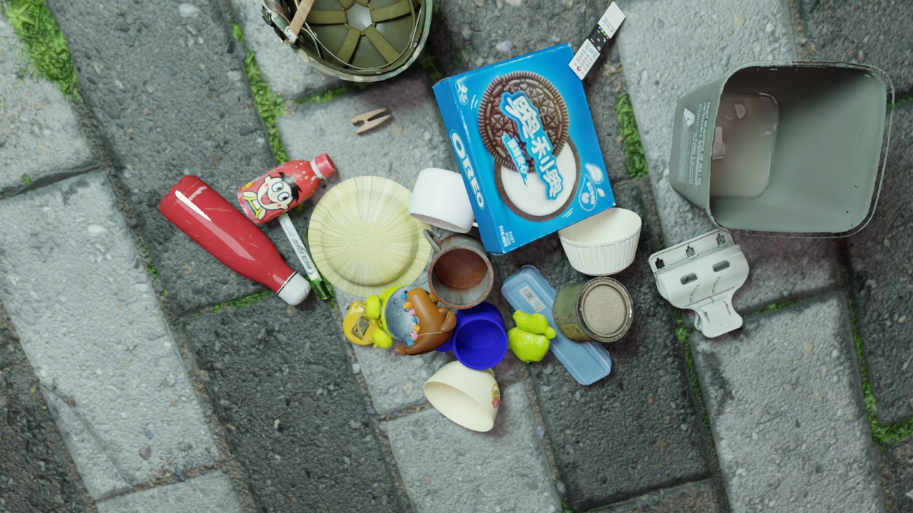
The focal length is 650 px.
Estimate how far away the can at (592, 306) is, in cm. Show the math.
Edges: (552, 309), (633, 309)
Real size ~ 11.4 cm
Size in pixels = 633 - 552 = 81 px
Depth = focal length * real size / size in pixels = 650 * 11.4 / 81 = 91.5 cm
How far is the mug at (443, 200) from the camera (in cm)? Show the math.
Edges: (408, 209), (472, 209)
Real size ~ 8.9 cm
Size in pixels = 472 - 408 = 64 px
Depth = focal length * real size / size in pixels = 650 * 8.9 / 64 = 90.4 cm
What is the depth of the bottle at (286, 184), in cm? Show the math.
Edges: (243, 210), (332, 161)
Real size ~ 14.5 cm
Size in pixels = sqrt((332 - 243)**2 + (210 - 161)**2) = 102 px
Depth = focal length * real size / size in pixels = 650 * 14.5 / 102 = 92.4 cm
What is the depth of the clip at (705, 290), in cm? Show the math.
Edges: (687, 240), (724, 334)
Real size ~ 14.7 cm
Size in pixels = sqrt((724 - 687)**2 + (334 - 240)**2) = 101 px
Depth = focal length * real size / size in pixels = 650 * 14.7 / 101 = 94.6 cm
